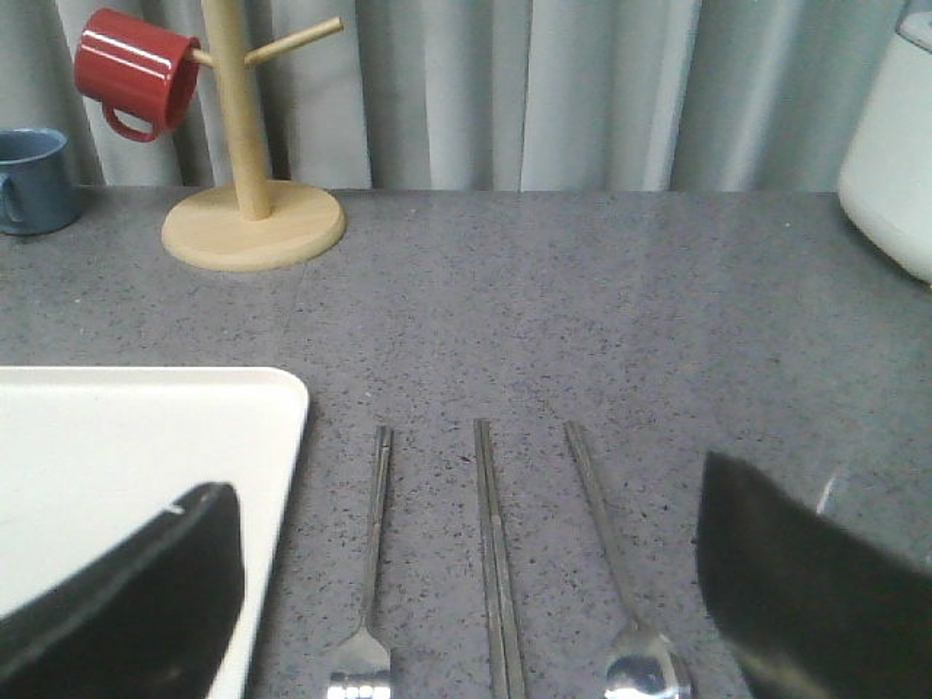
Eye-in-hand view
Prompt: Sliding the spoon seen at (645, 669) straight sideways in the image until it meets the fork seen at (360, 661), which direction would it travel: right or left?
Response: left

Prompt: Measuring sideways from the tray seen at (102, 443), which edge of the frame, left or right, could a ruler reach only in the longest distance?
Response: right

Prompt: Does a tool sliding straight from the fork seen at (360, 661) to the spoon seen at (645, 669) move toward the image's left edge?
Response: no

